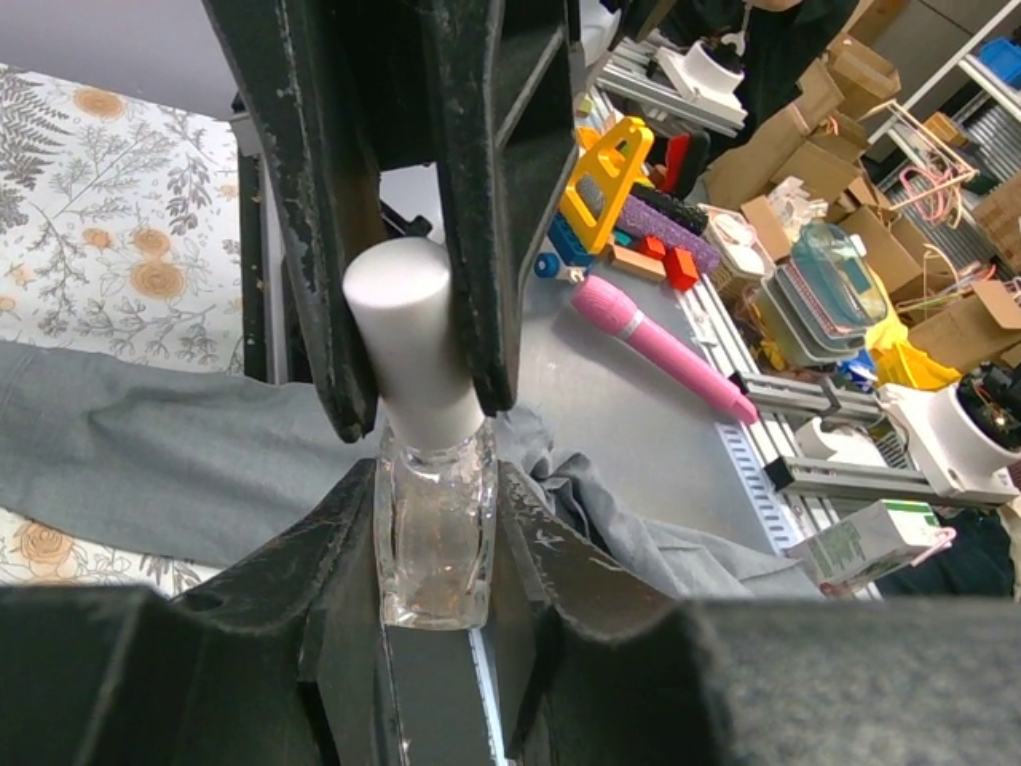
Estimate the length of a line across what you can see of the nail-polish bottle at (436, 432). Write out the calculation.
Physical span ≈ 1.9 cm
Endpoints: (382, 439), (491, 426)
Span in the image = √((491 - 382)² + (439 - 426)²) = 110 px
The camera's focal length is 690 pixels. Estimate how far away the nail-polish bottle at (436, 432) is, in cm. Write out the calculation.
Depth = focal length × physical span / span in the image = 690 × 1.9 / 110 = 11.9 cm
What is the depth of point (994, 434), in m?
0.788
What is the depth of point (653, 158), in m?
1.269
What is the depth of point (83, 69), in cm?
63.0
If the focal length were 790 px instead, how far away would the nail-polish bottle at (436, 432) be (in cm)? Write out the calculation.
Depth = focal length × physical span / span in the image = 790 × 1.9 / 110 = 13.6 cm
